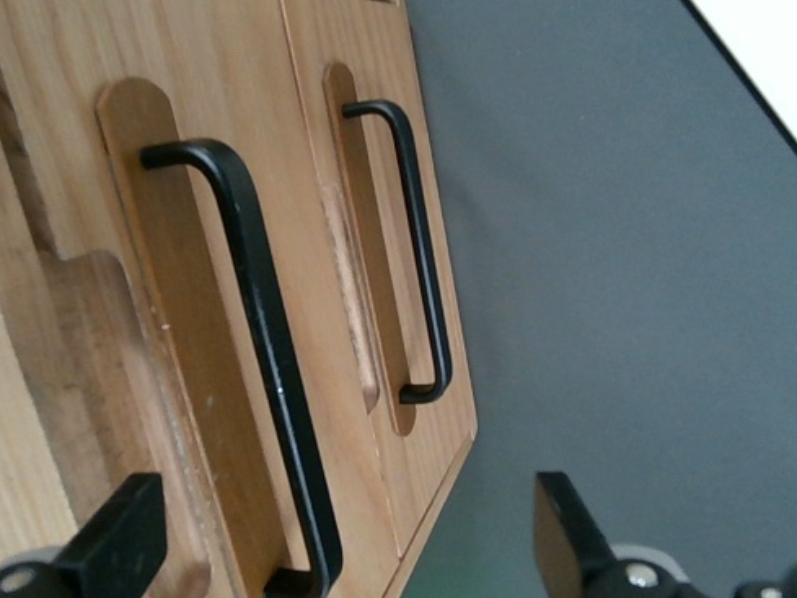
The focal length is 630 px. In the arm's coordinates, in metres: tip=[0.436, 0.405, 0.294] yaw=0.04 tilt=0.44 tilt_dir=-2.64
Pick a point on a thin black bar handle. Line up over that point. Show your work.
Thin black bar handle: at (289, 589)
Where the gripper would land: (546, 210)
Offset right in the picture ≈ -0.042 m
Offset up in the picture ≈ -0.082 m
Picture right, in the arm's axes = (cos(yaw), sin(yaw)) = (cos(0.04), sin(0.04)) = (0.999, 0.040)
Picture up, in the arm's axes = (-sin(yaw), cos(yaw)) = (-0.040, 0.999)
Move = offset right × picture right + offset up × picture up = -0.042 × (0.999, 0.040) + (-0.082) × (-0.040, 0.999) = (-0.039, -0.084) m
New position = tip + move = (0.436, 0.405) + (-0.039, -0.084) = (0.397, 0.321) m
Length of the move = √((-0.039)² + (-0.084)²) = 0.093 m
Already lined up (within 0.02 m)? 0.093 ≥ 0.02, so no
